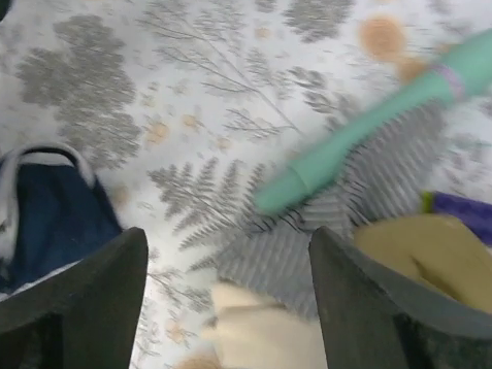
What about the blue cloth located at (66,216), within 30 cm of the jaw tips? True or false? true
